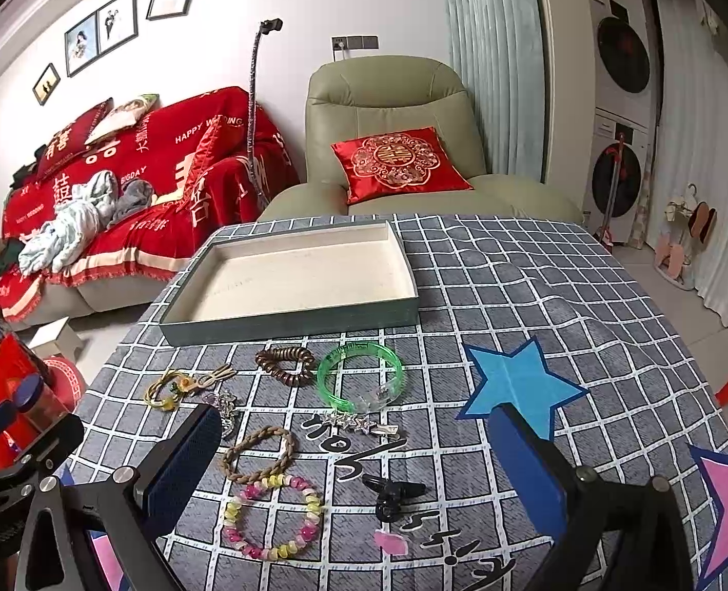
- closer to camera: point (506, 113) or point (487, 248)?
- That would be point (487, 248).
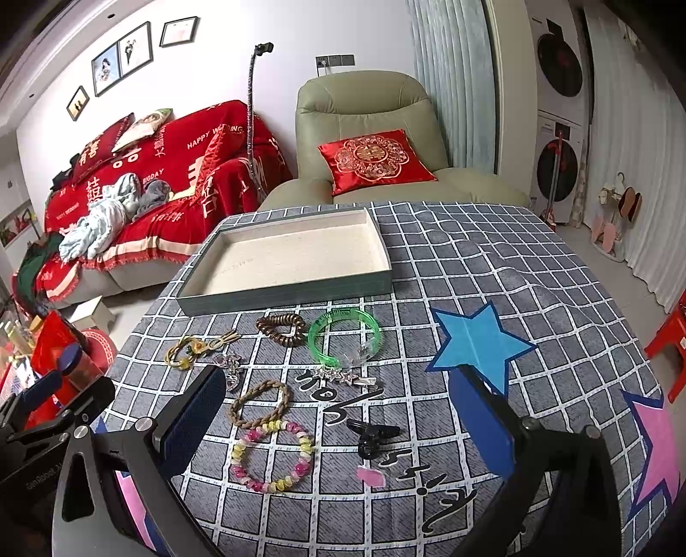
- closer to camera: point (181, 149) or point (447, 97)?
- That would be point (447, 97).
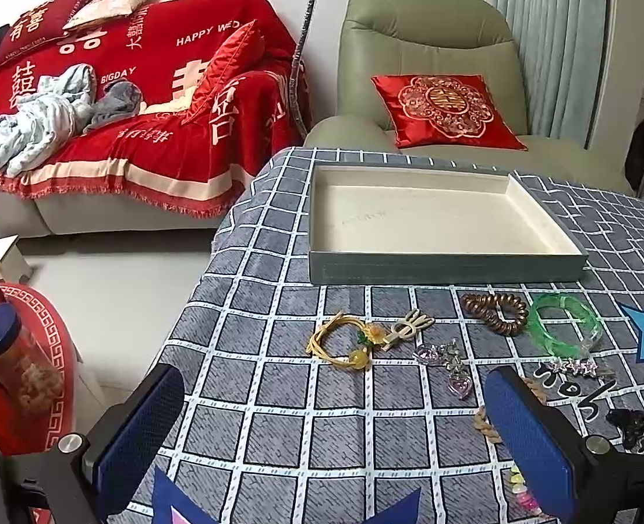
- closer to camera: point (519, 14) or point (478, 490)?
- That would be point (478, 490).
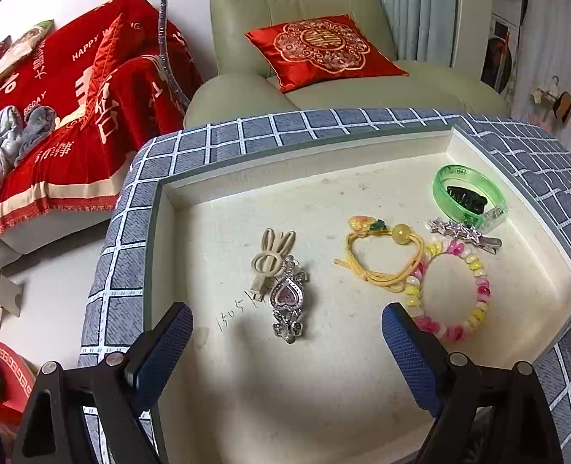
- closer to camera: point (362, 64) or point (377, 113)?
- That would be point (377, 113).
